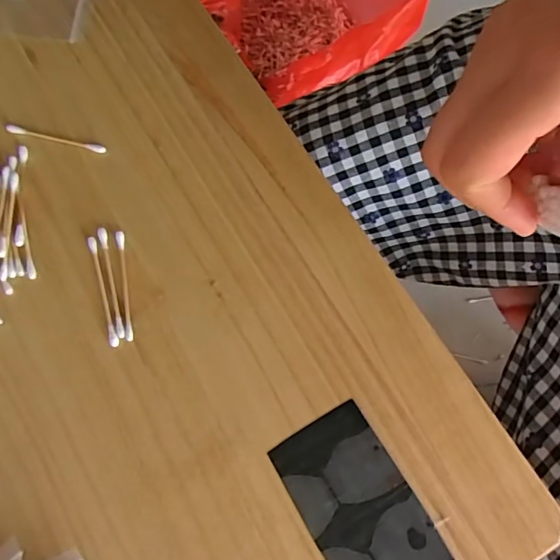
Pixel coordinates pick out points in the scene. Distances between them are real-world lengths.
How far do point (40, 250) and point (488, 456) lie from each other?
0.30m

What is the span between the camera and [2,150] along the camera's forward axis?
34.6 cm

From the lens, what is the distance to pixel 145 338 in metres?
0.31

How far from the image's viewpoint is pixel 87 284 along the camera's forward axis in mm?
318

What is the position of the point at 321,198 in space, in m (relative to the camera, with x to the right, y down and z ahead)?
(0.028, -0.053, 0.320)

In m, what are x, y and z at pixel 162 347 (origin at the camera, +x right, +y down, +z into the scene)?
(-0.072, 0.042, 0.304)

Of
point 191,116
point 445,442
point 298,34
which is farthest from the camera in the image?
point 298,34

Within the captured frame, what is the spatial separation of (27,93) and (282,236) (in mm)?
211

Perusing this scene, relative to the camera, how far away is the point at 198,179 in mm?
332

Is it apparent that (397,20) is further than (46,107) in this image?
Yes

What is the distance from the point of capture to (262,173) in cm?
33.0

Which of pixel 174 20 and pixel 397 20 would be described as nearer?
pixel 174 20

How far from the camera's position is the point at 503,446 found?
0.896ft

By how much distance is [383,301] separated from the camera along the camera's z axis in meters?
0.30

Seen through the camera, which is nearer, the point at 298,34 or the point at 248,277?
the point at 248,277

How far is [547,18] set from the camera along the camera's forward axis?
0.14 m

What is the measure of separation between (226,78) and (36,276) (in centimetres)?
18.5

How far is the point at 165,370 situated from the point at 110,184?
13.2 cm

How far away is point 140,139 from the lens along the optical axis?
1.130 ft

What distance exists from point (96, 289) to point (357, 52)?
662mm

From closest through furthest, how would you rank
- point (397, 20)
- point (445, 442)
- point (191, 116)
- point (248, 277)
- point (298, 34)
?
point (445, 442) < point (248, 277) < point (191, 116) < point (397, 20) < point (298, 34)

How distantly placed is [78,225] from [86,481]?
0.16m

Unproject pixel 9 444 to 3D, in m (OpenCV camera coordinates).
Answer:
(-0.161, 0.099, 0.299)
